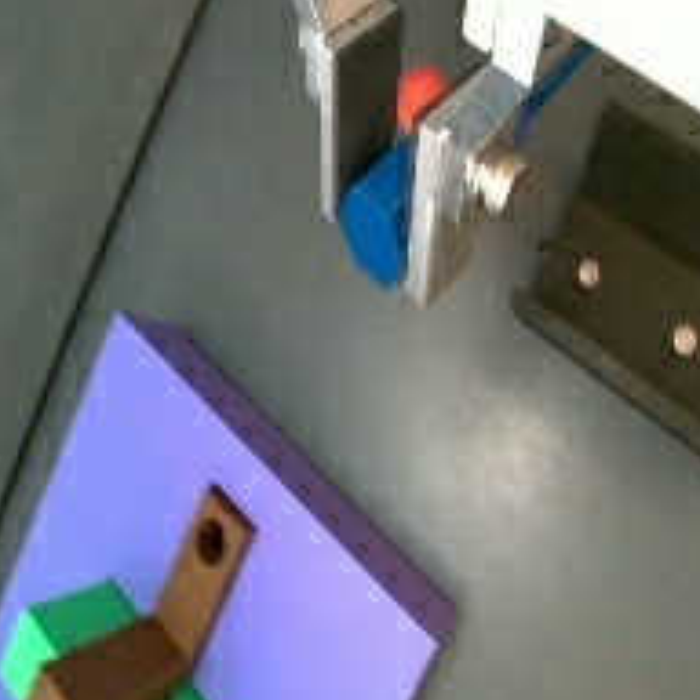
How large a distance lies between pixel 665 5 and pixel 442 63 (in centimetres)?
29.2

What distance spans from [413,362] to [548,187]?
0.341 ft

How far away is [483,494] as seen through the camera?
12.28 inches

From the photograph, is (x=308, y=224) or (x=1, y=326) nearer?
(x=308, y=224)

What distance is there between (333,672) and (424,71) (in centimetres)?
21.4

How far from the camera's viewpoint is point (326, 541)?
11.27 inches

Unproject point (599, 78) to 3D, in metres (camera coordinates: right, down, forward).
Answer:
(0.135, -0.110, 0.304)

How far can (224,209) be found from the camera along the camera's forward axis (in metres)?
0.385

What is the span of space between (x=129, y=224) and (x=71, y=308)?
63 mm

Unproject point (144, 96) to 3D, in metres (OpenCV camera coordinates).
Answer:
(-0.144, -0.133, 0.398)

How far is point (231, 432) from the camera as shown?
31.0 cm

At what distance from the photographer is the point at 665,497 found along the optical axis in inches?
11.03

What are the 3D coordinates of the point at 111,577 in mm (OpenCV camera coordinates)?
(-138, 99, 332)

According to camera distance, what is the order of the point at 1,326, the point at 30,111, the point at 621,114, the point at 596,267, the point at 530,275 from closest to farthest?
1. the point at 621,114
2. the point at 596,267
3. the point at 530,275
4. the point at 30,111
5. the point at 1,326

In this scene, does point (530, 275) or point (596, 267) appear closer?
point (596, 267)

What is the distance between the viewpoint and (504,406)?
31.1 cm

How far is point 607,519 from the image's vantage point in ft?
0.948

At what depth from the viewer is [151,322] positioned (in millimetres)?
360

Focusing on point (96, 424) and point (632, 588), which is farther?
point (96, 424)

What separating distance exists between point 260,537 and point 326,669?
0.194ft

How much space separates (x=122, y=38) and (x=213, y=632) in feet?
0.964

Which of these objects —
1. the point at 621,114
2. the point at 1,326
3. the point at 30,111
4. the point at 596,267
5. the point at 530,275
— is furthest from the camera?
the point at 1,326

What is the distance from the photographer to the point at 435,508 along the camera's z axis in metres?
0.321
